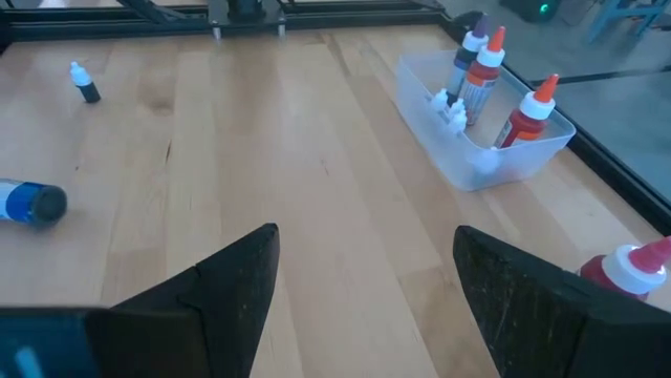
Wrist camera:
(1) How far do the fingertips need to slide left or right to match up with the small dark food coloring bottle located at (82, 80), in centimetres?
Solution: left by 31.2 cm
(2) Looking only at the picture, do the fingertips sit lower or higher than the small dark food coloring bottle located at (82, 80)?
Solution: lower
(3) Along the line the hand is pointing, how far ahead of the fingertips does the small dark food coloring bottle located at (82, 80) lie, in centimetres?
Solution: 32.1 cm
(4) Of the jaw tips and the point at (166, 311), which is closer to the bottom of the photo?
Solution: the point at (166, 311)
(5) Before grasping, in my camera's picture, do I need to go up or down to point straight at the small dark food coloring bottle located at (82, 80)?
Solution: up
